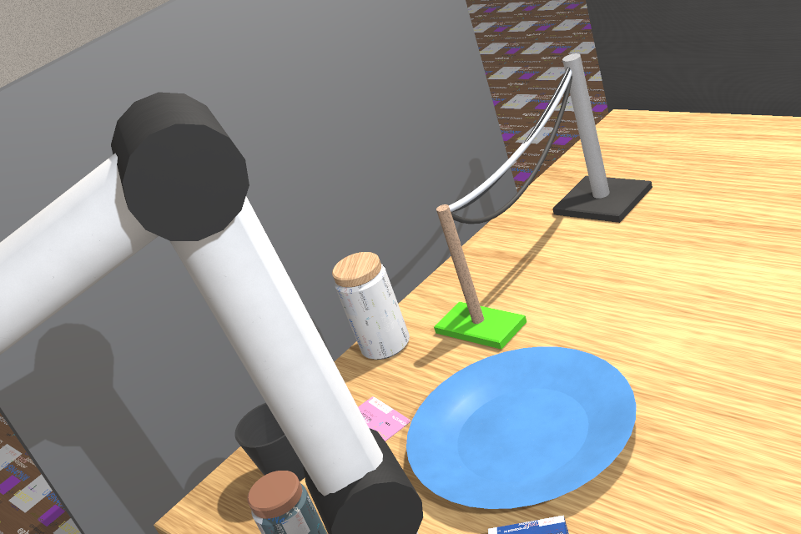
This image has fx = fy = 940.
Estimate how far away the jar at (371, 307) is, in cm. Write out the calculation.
Physical span: about 14.8 cm
Edges: (351, 255), (391, 355)
Apparent span = sqrt((391 - 351)^2 + (355 - 255)^2) = 108 px
Distance = focal length * physical span / apparent span = 940 * 14.8 / 108 = 128.8 cm
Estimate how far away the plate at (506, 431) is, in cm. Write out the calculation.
Physical span: about 26.5 cm
Edges: (409, 461), (633, 394)
Apparent span = sqrt((633 - 409)^2 + (461 - 394)^2) = 234 px
Distance = focal length * physical span / apparent span = 940 * 26.5 / 234 = 106.5 cm
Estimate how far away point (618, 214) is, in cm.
141.2
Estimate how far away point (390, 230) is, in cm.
181.5
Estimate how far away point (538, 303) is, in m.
1.305
